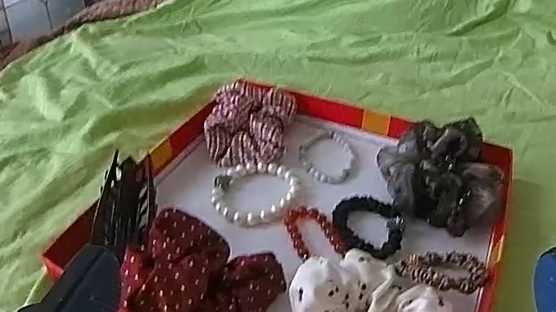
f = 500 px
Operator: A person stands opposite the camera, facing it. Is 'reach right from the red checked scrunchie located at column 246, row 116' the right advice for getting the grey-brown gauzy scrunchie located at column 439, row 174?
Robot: no
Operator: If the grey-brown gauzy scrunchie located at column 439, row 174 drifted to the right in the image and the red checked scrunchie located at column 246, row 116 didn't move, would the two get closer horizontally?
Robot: no
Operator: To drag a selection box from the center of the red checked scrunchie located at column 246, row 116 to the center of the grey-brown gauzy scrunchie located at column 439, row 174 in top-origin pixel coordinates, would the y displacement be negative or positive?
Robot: positive
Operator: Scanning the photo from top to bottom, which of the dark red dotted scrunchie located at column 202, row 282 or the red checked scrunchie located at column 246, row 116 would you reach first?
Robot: the red checked scrunchie
